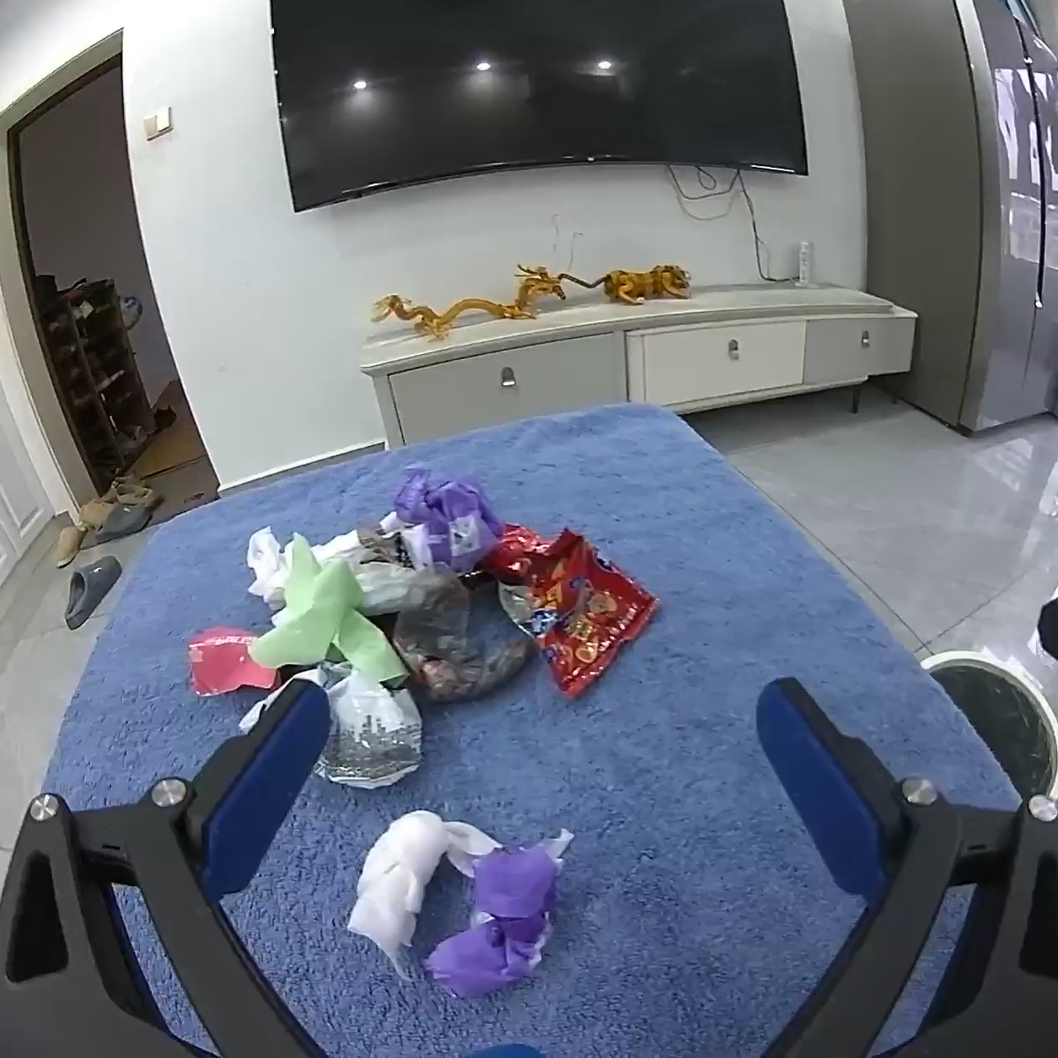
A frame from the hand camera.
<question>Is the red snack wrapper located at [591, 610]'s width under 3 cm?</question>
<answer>No</answer>
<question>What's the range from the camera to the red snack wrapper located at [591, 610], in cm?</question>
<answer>29.0 cm</answer>
